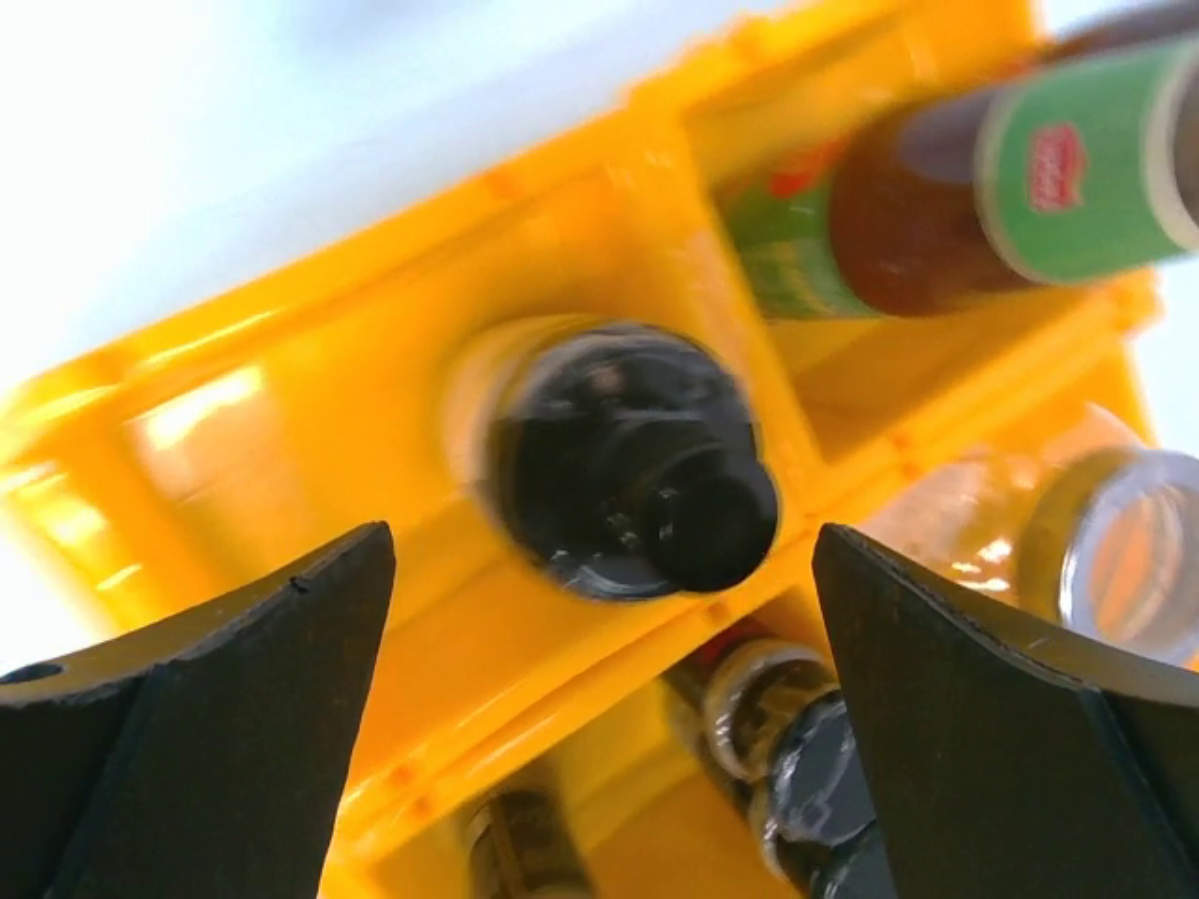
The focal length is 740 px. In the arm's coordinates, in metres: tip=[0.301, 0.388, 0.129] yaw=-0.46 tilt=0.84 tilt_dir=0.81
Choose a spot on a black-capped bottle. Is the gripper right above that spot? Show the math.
Black-capped bottle: at (628, 459)
Spot straight below the gripper: (601, 532)
Error right in the picture ≈ -0.004 m
Error up in the picture ≈ 0.018 m
Picture right, in the arm's axes = (cos(yaw), sin(yaw)) = (cos(-0.46), sin(-0.46)) = (0.896, -0.444)
Picture up, in the arm's axes = (-sin(yaw), cos(yaw)) = (0.444, 0.896)
Move = error right × picture right + error up × picture up = -0.004 × (0.896, -0.444) + 0.018 × (0.444, 0.896) = (0.004, 0.018) m
Target = tip + move = (0.301, 0.388) + (0.004, 0.018) = (0.305, 0.406) m
Length of the move = √(0.004² + 0.018²) = 0.018 m
Lined up (within 0.02 m)? 0.018 < 0.02, so yes
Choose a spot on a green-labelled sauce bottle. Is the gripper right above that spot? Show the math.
Green-labelled sauce bottle: at (1012, 188)
Spot straight below the gripper: (601, 532)
Error right in the picture ≈ 0.071 m
Error up in the picture ≈ 0.066 m
Picture right, in the arm's axes = (cos(yaw), sin(yaw)) = (cos(-0.46), sin(-0.46)) = (0.896, -0.444)
Picture up, in the arm's axes = (-sin(yaw), cos(yaw)) = (0.444, 0.896)
Move = error right × picture right + error up × picture up = 0.071 × (0.896, -0.444) + 0.066 × (0.444, 0.896) = (0.093, 0.028) m
Target = tip + move = (0.301, 0.388) + (0.093, 0.028) = (0.394, 0.416) m
Length of the move = √(0.093² + 0.028²) = 0.097 m
Lined up (within 0.02 m)? 0.097 ≥ 0.02, so no
